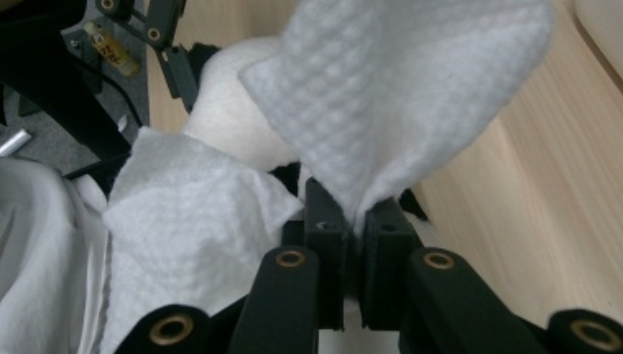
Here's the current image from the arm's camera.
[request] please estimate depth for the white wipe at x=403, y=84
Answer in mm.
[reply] 84 millimeters
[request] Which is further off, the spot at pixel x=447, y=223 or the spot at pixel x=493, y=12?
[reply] the spot at pixel x=447, y=223
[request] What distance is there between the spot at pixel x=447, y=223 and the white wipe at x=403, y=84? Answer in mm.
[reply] 178 millimeters
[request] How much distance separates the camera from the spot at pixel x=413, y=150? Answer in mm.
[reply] 87 millimeters
